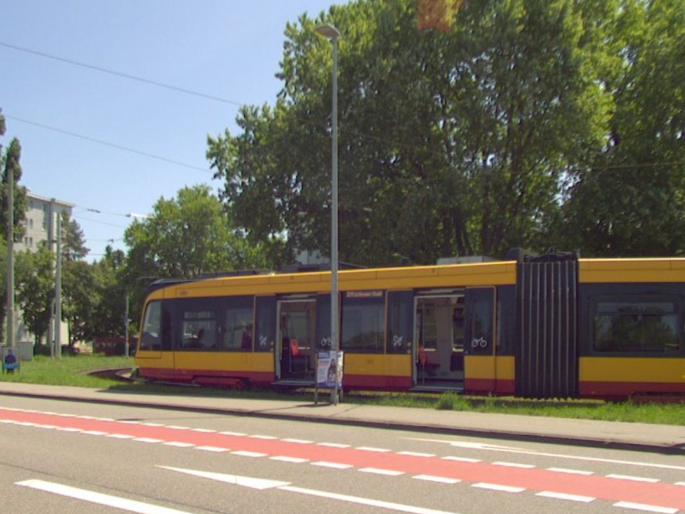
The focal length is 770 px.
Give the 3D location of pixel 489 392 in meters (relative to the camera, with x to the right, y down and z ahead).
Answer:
(3.34, 3.05, 17.73)

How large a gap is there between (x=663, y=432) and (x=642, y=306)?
280 inches

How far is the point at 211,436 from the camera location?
39.5ft

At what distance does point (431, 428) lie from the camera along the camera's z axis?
1375 centimetres

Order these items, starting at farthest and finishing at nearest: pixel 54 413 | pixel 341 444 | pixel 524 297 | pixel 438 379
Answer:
pixel 438 379 > pixel 524 297 > pixel 54 413 > pixel 341 444

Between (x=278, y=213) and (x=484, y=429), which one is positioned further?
(x=278, y=213)

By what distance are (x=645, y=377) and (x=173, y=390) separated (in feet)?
41.6

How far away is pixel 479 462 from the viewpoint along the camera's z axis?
9.87m

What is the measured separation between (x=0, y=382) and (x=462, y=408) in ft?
62.5

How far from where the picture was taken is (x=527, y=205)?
128 ft

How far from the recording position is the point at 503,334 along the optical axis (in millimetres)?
17590

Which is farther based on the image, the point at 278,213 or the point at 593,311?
the point at 278,213

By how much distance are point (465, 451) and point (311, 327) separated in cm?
1241

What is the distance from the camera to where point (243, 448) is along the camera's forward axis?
10.5m

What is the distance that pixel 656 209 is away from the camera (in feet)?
95.8

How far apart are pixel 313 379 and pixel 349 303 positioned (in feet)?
7.17

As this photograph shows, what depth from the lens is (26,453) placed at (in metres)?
9.52

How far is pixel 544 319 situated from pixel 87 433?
33.6 ft

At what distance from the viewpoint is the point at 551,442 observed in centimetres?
1243

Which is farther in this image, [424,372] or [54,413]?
[424,372]

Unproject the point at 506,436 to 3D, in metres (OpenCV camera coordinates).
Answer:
(2.74, 2.92, 12.95)

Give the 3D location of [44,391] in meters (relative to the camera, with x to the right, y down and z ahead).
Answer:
(-9.62, 4.19, 23.75)

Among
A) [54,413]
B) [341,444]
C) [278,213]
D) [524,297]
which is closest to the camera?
[341,444]
